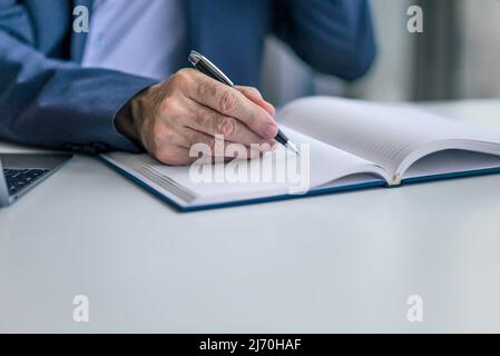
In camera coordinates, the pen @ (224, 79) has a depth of 0.771 m.
